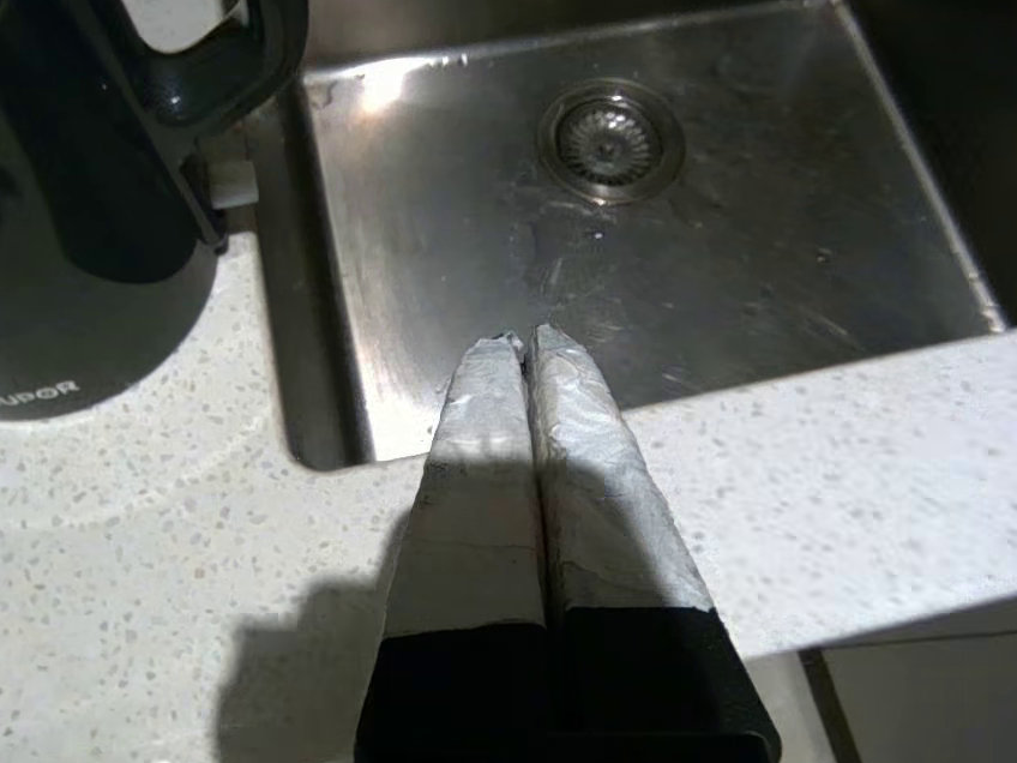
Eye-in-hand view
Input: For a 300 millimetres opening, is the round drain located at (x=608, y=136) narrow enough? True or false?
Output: true
